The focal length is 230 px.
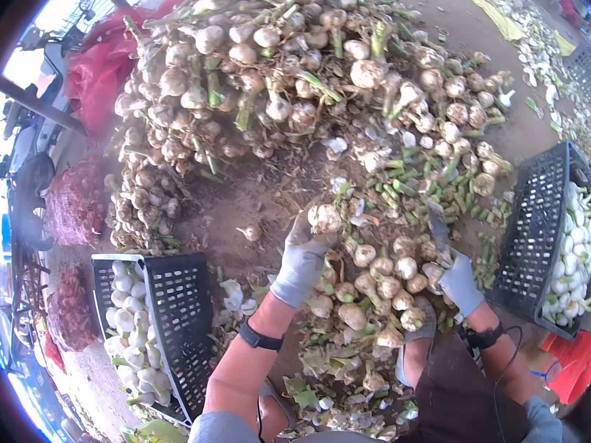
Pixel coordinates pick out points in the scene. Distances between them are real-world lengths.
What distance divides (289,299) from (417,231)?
345 mm

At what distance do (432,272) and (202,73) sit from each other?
57.3 cm

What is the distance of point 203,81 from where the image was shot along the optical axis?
359mm

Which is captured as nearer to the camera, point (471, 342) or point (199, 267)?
point (471, 342)

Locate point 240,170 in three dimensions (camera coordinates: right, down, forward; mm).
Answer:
(-145, -131, 578)

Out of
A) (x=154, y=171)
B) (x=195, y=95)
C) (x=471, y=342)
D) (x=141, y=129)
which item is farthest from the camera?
(x=154, y=171)

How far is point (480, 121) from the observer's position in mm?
387

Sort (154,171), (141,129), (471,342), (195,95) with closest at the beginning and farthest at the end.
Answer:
(471,342), (195,95), (141,129), (154,171)

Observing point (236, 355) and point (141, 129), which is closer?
point (236, 355)

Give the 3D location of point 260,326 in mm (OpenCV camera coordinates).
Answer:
(-57, 160, 321)

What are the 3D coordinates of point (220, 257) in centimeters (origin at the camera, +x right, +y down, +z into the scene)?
(-20.0, 9.3, 57.4)

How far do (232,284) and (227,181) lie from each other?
26.6 centimetres

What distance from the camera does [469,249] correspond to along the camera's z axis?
17.76 inches

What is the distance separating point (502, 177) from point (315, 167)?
55.4 cm

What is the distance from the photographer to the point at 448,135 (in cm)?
42.0

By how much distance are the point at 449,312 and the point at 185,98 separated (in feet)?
2.532

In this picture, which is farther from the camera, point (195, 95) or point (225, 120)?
point (225, 120)

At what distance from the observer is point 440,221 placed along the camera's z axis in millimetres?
311

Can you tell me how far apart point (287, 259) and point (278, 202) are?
0.724ft

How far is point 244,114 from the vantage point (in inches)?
15.69

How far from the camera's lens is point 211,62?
326 millimetres

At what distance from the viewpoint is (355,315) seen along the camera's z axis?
438mm

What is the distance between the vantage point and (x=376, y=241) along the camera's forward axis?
49.2cm
